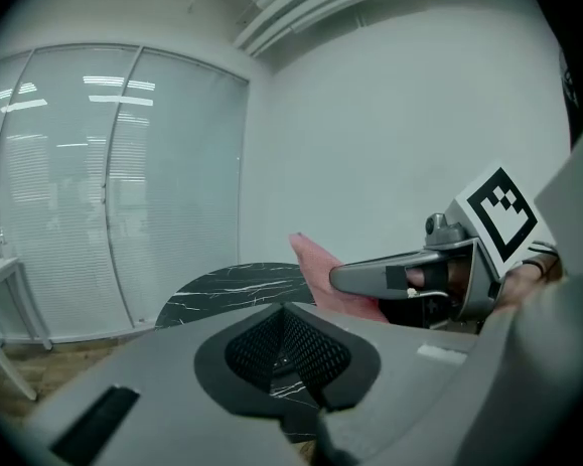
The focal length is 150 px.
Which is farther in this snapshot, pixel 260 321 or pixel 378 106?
pixel 378 106

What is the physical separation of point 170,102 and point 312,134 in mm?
1158

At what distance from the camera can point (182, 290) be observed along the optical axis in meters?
0.506

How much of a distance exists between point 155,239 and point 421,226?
1.727 m

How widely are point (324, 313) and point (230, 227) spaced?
1.403 m

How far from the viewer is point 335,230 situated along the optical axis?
102.5cm

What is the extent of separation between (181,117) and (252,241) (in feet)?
4.223

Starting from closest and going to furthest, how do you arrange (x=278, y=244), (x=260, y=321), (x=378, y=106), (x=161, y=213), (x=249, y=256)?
1. (x=260, y=321)
2. (x=378, y=106)
3. (x=161, y=213)
4. (x=278, y=244)
5. (x=249, y=256)

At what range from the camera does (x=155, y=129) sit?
719 millimetres

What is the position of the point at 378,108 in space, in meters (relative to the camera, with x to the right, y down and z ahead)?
(0.558, -0.778, 0.715)

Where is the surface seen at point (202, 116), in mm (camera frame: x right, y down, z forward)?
(-728, -965, 939)

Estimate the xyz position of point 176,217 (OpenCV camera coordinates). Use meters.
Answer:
(-0.884, -0.109, 0.993)

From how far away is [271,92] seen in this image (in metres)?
1.263

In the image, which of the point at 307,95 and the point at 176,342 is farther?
the point at 307,95

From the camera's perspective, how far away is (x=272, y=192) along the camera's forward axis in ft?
4.447

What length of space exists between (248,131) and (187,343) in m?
1.613

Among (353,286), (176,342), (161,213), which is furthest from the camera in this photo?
(161,213)

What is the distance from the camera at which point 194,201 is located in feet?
3.532

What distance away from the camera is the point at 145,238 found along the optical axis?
841 millimetres

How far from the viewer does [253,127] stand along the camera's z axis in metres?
1.269

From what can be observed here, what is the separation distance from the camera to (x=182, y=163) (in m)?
0.941

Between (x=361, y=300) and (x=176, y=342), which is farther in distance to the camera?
(x=361, y=300)

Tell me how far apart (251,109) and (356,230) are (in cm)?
147.7
